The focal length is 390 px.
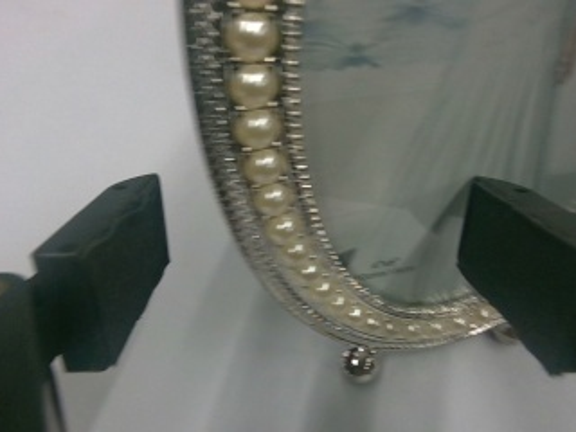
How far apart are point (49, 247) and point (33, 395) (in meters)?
0.027

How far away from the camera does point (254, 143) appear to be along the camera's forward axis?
71mm

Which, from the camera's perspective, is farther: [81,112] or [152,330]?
[81,112]

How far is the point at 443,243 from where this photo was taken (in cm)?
10.2

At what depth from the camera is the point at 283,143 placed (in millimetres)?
74

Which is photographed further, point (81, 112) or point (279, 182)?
point (81, 112)

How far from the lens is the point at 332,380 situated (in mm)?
127

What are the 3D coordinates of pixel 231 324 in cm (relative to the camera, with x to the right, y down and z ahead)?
(-2.0, 3.8, 13.7)

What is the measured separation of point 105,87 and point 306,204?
17.9cm

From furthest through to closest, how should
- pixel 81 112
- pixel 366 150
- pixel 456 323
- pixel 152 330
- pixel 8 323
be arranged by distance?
pixel 81 112
pixel 152 330
pixel 456 323
pixel 366 150
pixel 8 323

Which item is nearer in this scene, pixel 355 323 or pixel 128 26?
pixel 355 323

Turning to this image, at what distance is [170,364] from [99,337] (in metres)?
0.065

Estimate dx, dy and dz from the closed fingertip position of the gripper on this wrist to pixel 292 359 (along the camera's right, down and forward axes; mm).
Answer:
(-3, 53, 23)

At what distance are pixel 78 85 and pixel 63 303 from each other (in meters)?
0.183

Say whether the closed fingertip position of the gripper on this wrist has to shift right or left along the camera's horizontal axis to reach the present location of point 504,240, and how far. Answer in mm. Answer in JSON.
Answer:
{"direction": "right", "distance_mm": 44}

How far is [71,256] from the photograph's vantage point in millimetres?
65

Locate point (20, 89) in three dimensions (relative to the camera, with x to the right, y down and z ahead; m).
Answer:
(-0.142, -0.067, 0.206)

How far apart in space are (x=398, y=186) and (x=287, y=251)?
0.104 ft

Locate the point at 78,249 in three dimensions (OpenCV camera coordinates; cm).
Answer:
(-3.5, 0.6, 6.6)

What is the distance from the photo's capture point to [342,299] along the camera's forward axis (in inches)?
3.65

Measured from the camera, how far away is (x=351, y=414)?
0.399ft

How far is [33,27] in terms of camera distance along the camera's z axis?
0.241 metres

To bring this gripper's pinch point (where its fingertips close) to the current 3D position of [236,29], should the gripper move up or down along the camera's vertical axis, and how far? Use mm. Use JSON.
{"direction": "up", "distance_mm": 26}

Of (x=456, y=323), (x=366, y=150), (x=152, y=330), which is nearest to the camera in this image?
(x=366, y=150)

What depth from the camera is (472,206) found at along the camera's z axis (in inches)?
3.78

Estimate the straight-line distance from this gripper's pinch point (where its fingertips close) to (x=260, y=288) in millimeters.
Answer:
52

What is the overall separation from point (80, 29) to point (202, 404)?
23.7 cm
